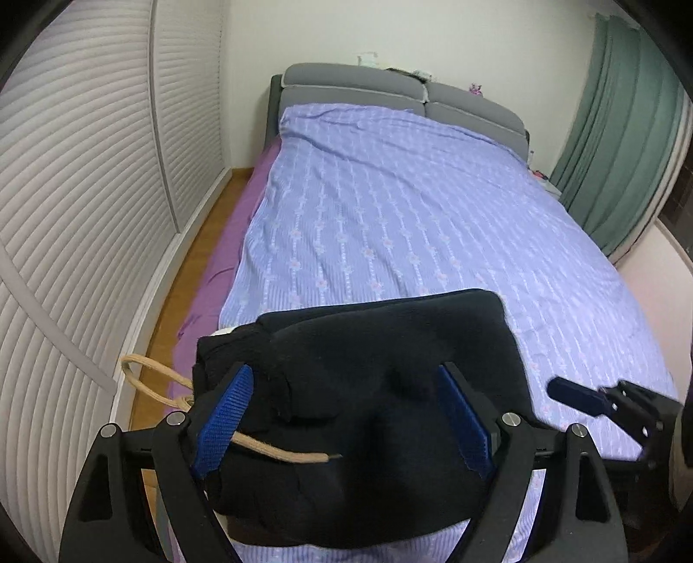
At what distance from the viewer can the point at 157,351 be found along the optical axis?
862 millimetres

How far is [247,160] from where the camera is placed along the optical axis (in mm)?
1773

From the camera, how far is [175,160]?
1.011 meters

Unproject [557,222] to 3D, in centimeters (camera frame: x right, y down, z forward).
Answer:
(97.9, -32.5, 90.0)

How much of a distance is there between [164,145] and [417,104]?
56.11 inches

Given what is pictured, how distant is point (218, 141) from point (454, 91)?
5.461ft

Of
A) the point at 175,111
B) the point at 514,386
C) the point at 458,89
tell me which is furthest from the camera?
the point at 458,89

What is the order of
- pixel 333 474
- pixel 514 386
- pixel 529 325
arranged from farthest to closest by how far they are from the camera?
pixel 529 325
pixel 514 386
pixel 333 474

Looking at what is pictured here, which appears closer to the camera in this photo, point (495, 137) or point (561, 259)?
point (561, 259)

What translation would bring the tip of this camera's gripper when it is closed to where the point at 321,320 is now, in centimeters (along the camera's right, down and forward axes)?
(-1.2, -2.0, 1.2)

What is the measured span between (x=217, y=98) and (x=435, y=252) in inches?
70.39

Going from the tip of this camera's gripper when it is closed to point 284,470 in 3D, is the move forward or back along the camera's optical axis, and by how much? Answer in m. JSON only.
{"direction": "back", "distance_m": 0.020}

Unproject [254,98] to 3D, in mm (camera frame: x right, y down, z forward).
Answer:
(-621, -1358, 1409)

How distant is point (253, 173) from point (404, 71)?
4.104ft

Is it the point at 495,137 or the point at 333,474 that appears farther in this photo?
the point at 495,137

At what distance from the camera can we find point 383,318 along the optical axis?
150 millimetres

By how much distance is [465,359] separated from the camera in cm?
15.5

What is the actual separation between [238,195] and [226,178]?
241 mm

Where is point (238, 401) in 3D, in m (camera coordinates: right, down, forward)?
(-0.040, 0.041, 0.090)

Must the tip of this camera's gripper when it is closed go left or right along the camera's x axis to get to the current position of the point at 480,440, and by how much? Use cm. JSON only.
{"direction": "right", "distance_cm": 4.1}

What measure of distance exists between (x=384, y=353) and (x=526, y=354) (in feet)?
1.432

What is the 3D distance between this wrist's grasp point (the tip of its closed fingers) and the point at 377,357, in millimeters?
19

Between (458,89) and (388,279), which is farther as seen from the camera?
(458,89)

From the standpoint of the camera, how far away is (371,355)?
0.136 m

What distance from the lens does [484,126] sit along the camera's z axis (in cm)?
133.7

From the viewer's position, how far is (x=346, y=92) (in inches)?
48.00

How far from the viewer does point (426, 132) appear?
3.788 feet
